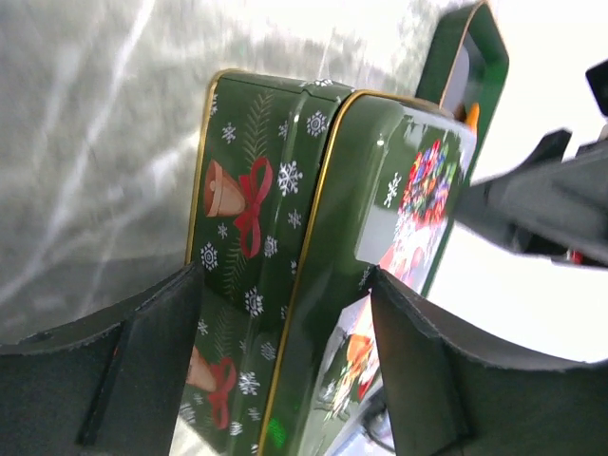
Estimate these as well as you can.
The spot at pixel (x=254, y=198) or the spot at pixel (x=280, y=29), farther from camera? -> The spot at pixel (x=280, y=29)
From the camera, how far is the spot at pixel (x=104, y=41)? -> 4.0 inches
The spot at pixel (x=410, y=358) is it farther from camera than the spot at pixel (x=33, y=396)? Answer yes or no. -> Yes
